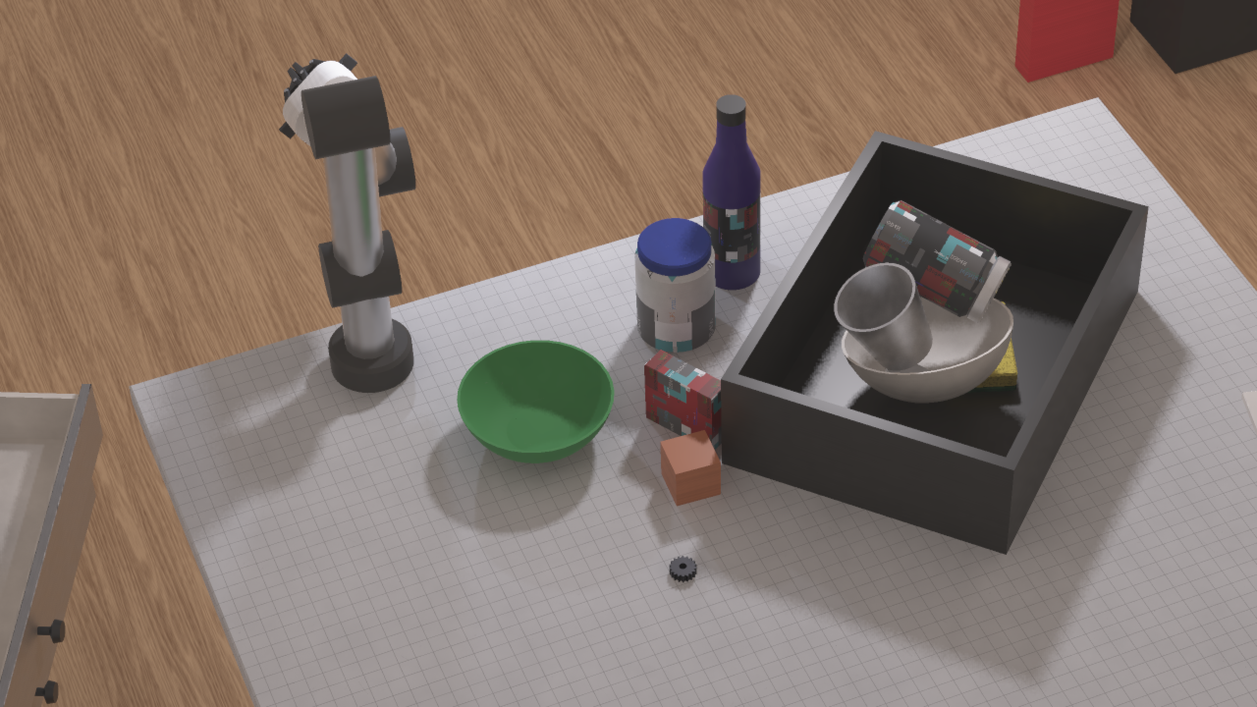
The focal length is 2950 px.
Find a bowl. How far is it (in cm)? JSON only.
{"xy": [535, 400], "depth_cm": 300.6}
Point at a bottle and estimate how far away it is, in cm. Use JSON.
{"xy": [733, 198], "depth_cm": 302.8}
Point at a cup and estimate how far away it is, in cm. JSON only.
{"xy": [885, 315], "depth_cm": 294.8}
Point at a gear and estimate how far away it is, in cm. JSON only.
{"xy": [683, 569], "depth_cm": 284.7}
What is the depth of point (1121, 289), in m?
3.010
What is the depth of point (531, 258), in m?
4.345
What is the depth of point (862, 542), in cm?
286.4
